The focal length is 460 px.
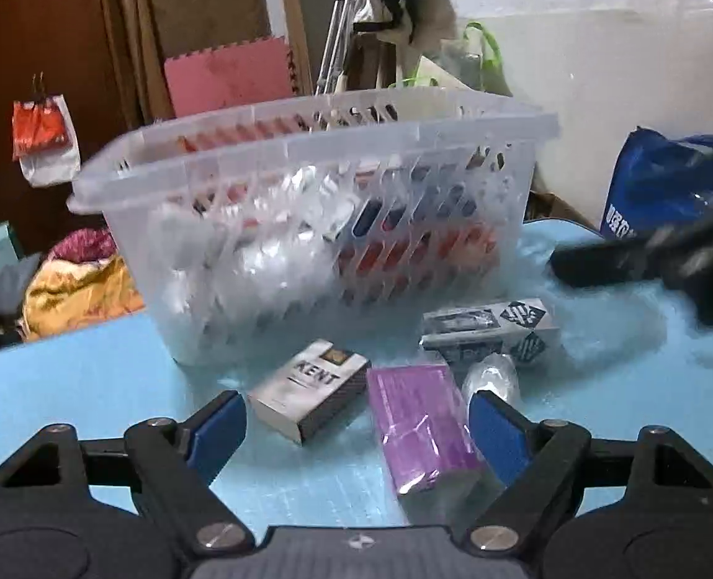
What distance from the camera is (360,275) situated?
0.861ft

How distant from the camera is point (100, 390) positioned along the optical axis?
0.830ft

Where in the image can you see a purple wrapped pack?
(422, 424)

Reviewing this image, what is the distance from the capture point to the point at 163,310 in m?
0.245

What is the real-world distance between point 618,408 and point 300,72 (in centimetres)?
275.6

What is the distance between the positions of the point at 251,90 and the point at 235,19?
1.559ft

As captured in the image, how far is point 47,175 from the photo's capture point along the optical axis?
185.7 centimetres

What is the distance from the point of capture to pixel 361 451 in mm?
208

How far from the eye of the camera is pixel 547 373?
0.237 meters

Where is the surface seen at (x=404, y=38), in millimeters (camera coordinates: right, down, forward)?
(149, -779, 1280)

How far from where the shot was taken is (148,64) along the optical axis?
213.8cm

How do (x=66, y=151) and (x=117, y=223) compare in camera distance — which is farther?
(x=66, y=151)

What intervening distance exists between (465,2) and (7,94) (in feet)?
6.931

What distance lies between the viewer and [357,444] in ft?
0.694

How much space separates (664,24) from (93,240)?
52.27 inches

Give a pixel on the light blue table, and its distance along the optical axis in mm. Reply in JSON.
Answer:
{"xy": [65, 381], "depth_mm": 260}

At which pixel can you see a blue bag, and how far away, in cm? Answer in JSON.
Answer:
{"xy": [661, 188], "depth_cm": 18.9}

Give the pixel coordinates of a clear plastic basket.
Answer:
[319,145]

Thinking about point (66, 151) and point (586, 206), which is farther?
point (66, 151)

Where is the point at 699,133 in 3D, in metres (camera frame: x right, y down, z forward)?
(0.540, -0.248, 0.550)

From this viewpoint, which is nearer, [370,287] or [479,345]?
[479,345]
